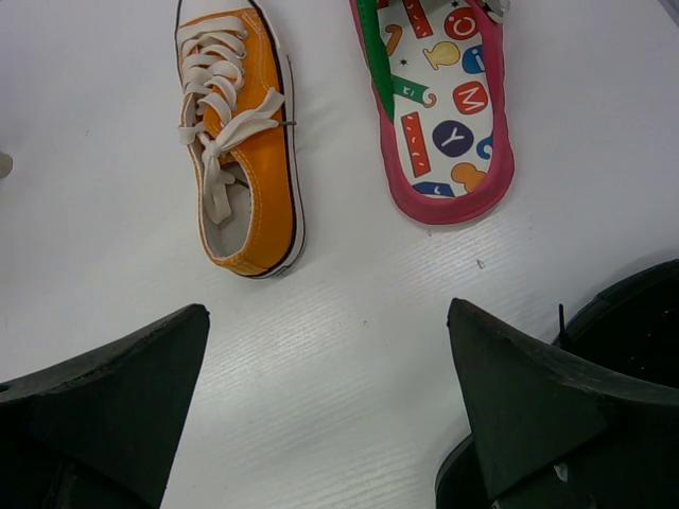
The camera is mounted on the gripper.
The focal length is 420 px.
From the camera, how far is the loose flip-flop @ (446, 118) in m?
About 0.273 metres.
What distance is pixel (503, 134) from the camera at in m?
Maybe 0.271 metres.
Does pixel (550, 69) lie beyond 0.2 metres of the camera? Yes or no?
Yes.
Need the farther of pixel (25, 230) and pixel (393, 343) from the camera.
I think pixel (25, 230).
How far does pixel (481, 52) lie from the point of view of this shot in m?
That's 0.277 metres.
